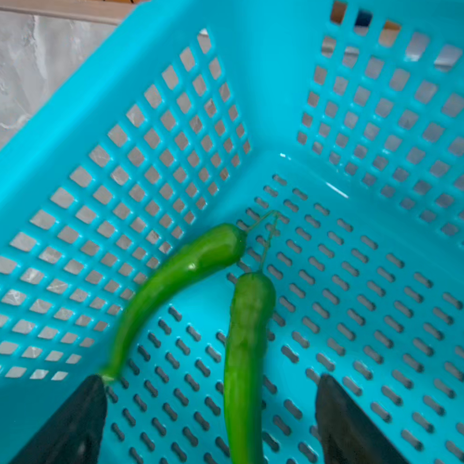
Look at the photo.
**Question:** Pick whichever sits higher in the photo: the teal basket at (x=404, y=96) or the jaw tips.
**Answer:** the teal basket at (x=404, y=96)

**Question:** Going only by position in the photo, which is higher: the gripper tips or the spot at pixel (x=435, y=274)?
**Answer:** the spot at pixel (x=435, y=274)

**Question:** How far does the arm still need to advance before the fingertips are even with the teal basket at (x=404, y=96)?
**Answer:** 0.070 metres

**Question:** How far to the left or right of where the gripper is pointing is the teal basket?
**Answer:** 0.078 metres right

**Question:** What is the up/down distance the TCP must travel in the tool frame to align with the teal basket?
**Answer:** 0.072 metres up

